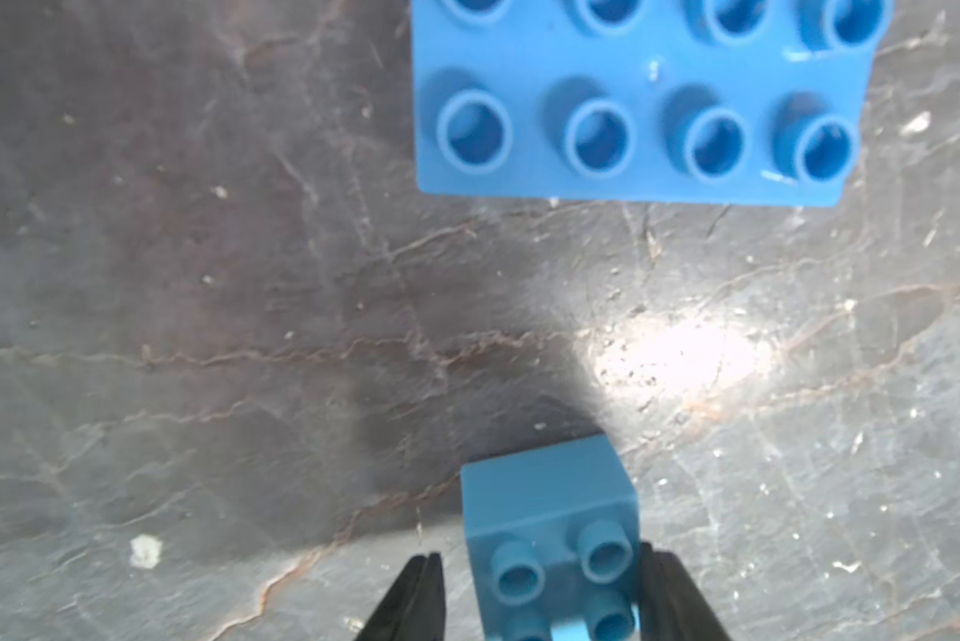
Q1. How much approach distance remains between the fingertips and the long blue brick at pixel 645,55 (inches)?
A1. 0.4 inches more.

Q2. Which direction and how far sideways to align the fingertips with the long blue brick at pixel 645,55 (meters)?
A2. About 0.015 meters to the right.

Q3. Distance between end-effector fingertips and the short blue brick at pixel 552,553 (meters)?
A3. I estimate 0.013 meters.

